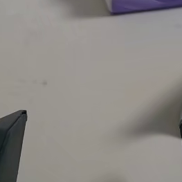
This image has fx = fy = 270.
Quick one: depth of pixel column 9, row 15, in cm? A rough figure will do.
33 centimetres
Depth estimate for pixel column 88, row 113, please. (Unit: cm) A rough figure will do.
20 centimetres
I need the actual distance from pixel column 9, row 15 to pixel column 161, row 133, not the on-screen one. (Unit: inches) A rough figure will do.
9 inches
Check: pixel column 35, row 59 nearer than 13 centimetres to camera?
No
